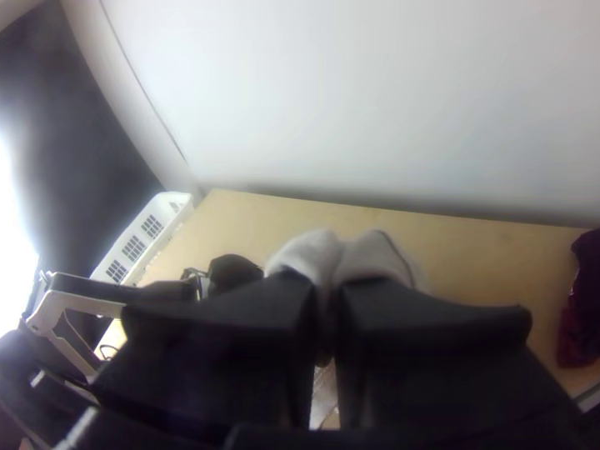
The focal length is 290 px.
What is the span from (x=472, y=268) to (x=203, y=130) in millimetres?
961

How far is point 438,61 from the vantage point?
1.356 ft

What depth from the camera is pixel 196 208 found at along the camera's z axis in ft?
3.097

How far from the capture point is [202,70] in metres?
0.751

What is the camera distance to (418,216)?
1.905 ft

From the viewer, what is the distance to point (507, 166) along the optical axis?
1.597 ft

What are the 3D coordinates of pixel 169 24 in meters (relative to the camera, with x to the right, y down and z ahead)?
(-0.430, -0.601, 0.662)

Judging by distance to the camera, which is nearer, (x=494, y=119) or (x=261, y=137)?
(x=494, y=119)

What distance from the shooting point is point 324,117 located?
66.1cm

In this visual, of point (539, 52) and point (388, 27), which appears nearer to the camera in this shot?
point (539, 52)

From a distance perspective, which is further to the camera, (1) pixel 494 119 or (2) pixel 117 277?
(2) pixel 117 277

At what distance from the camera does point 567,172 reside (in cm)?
39.8

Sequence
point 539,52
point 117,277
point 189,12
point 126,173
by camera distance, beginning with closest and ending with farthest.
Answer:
1. point 539,52
2. point 189,12
3. point 117,277
4. point 126,173

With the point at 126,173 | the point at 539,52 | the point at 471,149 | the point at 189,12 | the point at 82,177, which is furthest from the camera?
the point at 126,173

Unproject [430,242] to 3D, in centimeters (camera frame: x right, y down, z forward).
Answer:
(25.6, 4.0, 52.7)

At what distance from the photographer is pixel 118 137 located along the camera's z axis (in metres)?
1.440

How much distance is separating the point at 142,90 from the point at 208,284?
109.9 cm

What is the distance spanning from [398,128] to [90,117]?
5.480ft

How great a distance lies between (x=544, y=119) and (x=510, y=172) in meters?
0.152

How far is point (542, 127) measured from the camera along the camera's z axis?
14.83 inches

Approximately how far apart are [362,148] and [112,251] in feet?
3.595

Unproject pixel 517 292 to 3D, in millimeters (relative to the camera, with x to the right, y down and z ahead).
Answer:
(366, 131, 378)

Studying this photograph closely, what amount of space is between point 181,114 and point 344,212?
0.763 m
